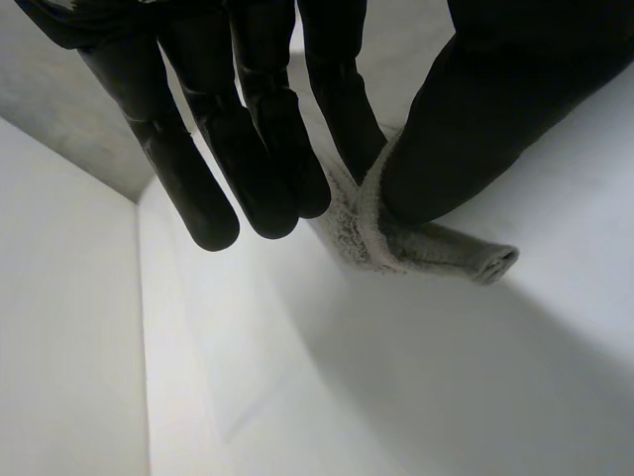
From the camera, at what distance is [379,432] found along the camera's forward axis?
173 mm

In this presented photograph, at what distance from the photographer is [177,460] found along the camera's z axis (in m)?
0.255

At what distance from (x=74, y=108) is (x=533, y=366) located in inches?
26.30

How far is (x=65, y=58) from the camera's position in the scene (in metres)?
0.546

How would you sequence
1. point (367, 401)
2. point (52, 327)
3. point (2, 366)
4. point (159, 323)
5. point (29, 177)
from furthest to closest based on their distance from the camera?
point (29, 177)
point (159, 323)
point (52, 327)
point (2, 366)
point (367, 401)

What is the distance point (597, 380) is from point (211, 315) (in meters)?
0.261

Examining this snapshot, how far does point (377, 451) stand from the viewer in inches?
6.66

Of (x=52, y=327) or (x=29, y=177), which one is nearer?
(x=52, y=327)

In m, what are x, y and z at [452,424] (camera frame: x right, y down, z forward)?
(0.054, 0.074, 0.156)

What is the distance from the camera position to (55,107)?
1.865ft

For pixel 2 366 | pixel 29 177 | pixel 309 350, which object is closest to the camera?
pixel 309 350

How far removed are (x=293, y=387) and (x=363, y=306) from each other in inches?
2.37

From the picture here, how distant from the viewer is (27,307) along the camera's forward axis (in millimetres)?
320

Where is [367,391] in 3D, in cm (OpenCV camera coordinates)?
(2.4, 7.3, 18.8)

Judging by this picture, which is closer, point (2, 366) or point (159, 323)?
point (2, 366)

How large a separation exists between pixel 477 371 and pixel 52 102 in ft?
2.169

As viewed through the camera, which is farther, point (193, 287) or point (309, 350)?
point (193, 287)

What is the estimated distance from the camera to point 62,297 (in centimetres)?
35.7

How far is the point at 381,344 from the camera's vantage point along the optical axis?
0.644 feet

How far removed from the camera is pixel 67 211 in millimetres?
482

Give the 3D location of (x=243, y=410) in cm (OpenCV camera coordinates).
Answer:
(-4.6, 10.3, 23.7)

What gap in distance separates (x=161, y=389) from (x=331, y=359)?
0.583 ft

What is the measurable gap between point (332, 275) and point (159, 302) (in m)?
0.235
